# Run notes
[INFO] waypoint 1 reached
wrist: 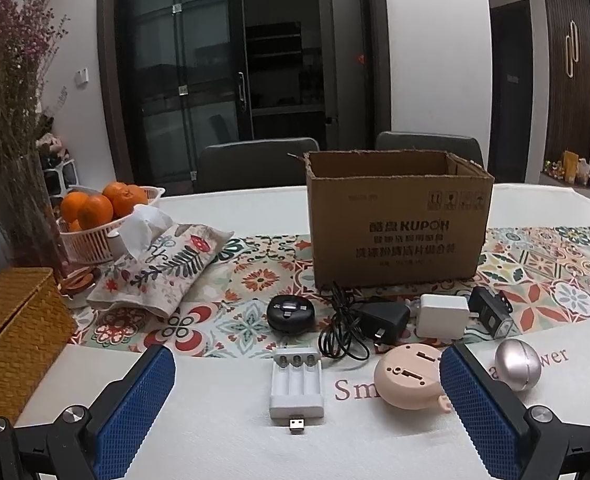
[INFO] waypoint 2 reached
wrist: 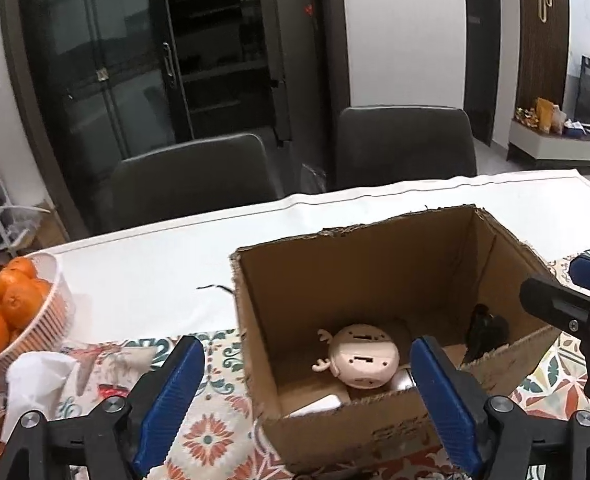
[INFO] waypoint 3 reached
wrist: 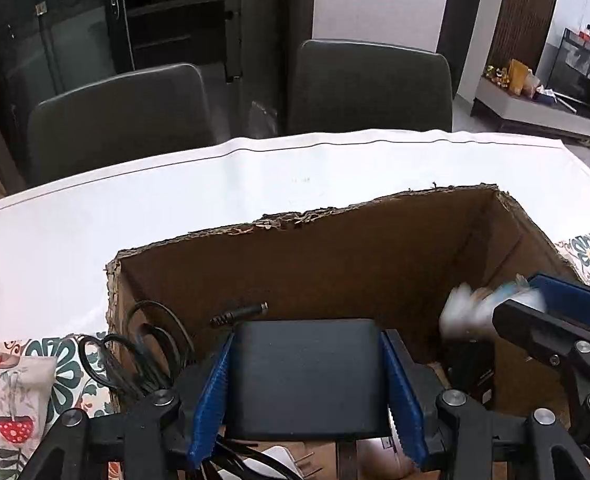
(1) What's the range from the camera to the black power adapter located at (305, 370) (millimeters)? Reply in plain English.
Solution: It's roughly 94 millimetres from the lens.
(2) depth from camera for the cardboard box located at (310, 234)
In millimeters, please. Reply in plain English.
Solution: Close to 162 millimetres.
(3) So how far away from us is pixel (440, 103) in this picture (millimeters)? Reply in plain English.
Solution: 652 millimetres.
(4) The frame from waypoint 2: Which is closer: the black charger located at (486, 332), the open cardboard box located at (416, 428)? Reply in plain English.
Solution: The open cardboard box is nearer.
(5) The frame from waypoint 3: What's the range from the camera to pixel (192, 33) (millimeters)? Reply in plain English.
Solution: 2432 millimetres from the camera.
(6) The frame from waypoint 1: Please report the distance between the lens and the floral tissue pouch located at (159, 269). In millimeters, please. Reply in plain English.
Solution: It's 386 millimetres away.
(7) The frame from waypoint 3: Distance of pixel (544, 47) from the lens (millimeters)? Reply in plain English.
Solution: It's 1841 millimetres away.
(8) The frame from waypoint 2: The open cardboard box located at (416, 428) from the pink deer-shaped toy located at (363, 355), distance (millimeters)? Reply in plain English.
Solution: It's about 89 millimetres.
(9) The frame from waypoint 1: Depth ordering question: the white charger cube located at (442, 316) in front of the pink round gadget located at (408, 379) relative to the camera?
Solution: No
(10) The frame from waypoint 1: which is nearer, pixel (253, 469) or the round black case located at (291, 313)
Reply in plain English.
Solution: Pixel (253, 469) is closest.
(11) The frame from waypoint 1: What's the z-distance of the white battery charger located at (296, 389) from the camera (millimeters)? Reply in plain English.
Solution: Close to 270 millimetres.
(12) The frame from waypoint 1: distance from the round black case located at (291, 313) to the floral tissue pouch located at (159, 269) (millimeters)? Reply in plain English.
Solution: My estimate is 181 millimetres.
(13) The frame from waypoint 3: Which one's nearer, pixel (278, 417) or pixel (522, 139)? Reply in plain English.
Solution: Pixel (278, 417) is nearer.
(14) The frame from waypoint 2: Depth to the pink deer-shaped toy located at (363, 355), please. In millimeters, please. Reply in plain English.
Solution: About 281 millimetres from the camera.
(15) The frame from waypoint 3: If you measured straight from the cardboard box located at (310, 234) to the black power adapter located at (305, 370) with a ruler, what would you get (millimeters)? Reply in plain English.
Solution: 81 millimetres or so.
